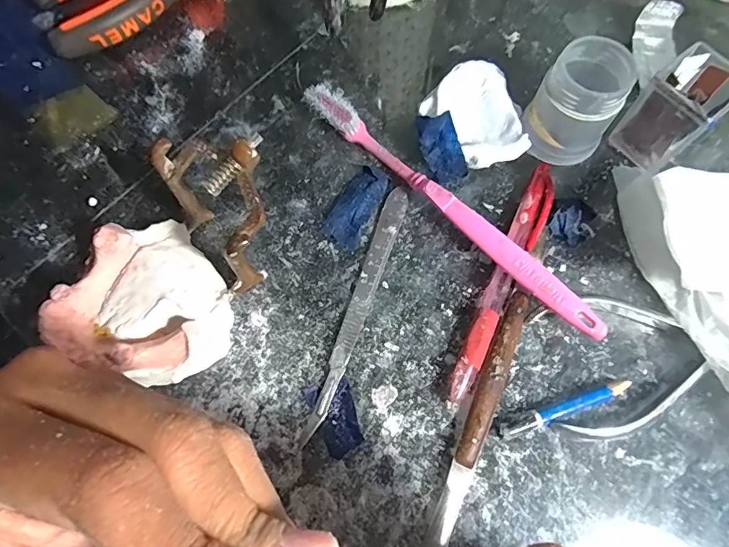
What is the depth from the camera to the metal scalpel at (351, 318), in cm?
22.8
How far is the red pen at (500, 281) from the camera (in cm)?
22.9
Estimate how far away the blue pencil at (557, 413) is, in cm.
20.9
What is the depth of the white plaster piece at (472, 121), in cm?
25.6
